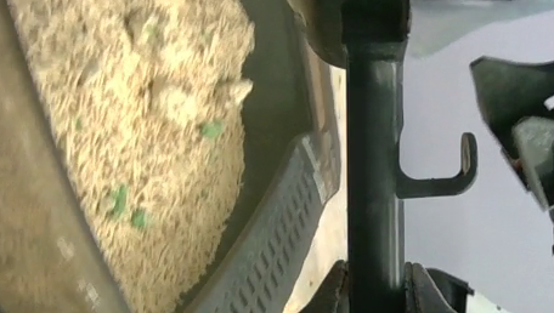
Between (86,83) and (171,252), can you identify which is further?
(171,252)

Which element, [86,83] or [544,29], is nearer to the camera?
[86,83]

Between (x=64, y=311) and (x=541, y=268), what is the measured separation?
0.873 m

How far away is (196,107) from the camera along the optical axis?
327 mm

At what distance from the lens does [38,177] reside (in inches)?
5.60

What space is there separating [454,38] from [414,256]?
0.651 metres

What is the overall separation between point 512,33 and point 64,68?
707mm

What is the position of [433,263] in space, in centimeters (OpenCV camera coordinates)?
(28.9, 19.9, 93.2)

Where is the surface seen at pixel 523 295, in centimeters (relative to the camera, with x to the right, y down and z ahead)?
(44.5, 25.1, 87.3)

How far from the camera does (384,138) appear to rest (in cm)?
11.1

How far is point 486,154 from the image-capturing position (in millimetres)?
833

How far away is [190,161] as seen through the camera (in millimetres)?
321

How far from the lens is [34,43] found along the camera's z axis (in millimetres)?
228

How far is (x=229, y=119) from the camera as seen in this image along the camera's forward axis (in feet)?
1.184

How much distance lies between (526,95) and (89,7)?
0.996 feet

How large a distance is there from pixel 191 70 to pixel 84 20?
7.3 centimetres

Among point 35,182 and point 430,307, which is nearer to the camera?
point 430,307

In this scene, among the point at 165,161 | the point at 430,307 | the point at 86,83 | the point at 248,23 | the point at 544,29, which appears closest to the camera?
the point at 430,307

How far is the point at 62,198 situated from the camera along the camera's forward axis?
148 millimetres

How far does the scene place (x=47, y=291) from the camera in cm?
15.7

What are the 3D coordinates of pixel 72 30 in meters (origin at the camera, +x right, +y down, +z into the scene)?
(-0.084, -0.052, 0.248)

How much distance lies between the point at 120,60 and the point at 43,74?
0.048 m

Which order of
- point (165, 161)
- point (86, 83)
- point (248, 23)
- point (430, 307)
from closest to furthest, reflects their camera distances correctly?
point (430, 307)
point (86, 83)
point (165, 161)
point (248, 23)
